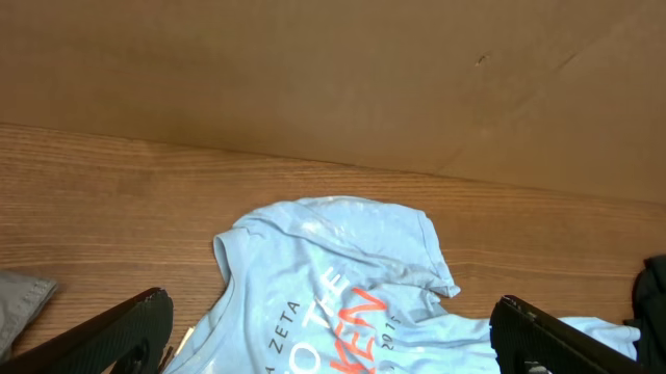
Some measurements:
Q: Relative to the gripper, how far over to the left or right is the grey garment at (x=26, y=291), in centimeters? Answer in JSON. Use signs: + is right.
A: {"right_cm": -25.7}
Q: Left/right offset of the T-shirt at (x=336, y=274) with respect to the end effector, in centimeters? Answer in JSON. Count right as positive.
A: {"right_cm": 0.2}
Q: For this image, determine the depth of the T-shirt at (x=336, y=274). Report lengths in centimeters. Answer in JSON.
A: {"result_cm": 43.4}
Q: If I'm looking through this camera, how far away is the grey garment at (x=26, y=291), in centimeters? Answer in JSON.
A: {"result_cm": 27.9}
